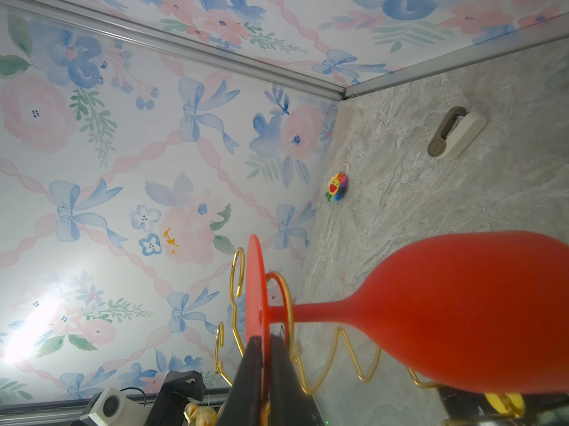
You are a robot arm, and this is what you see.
(1) I'd like to know which is nearer the camera: point (114, 157) or point (486, 94).
A) point (486, 94) B) point (114, 157)
Solution: A
(2) Need depth of point (110, 95) from the camera.
A) 880 mm B) 191 mm C) 317 mm D) 528 mm
Solution: D
(3) How far does the camera sit from point (6, 404)?
A) 84 mm B) 165 mm C) 321 mm D) 627 mm
Solution: D
(4) closer one? point (67, 123) / point (169, 258)
A) point (67, 123) B) point (169, 258)
Solution: A
(5) Tell me the distance from the viewpoint to point (316, 381).
A) 305 mm B) 1224 mm C) 152 mm D) 611 mm
Solution: D
